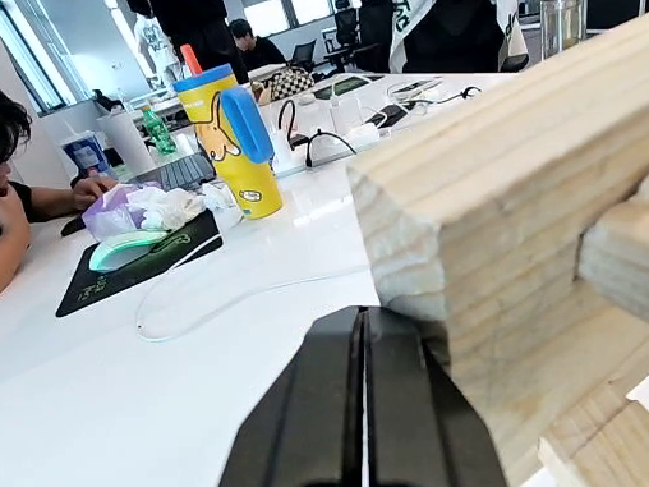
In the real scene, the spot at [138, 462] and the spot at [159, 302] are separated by 0.234 metres, point to point.
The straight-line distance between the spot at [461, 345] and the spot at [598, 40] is 0.083 metres.
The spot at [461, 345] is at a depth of 0.080 metres.
